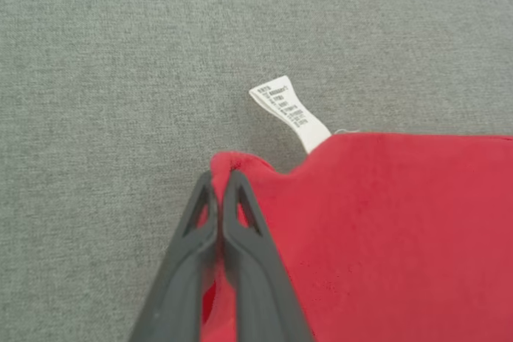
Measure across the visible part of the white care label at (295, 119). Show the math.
Real size ≈ 3.6 cm
Endpoints: (266, 83), (317, 145)
Size in pixels = √((317 - 266)² + (145 - 83)²) = 80 px
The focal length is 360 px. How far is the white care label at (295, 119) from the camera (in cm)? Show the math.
Depth = focal length · real size / size in pixels = 360 · 3.6 / 80 = 16.2 cm
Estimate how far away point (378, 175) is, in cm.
16.6
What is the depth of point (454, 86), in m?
0.193
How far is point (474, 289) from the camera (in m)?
0.161
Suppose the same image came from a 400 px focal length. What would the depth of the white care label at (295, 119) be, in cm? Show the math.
Depth = focal length · real size / size in pixels = 400 · 3.6 / 80 = 18.0 cm
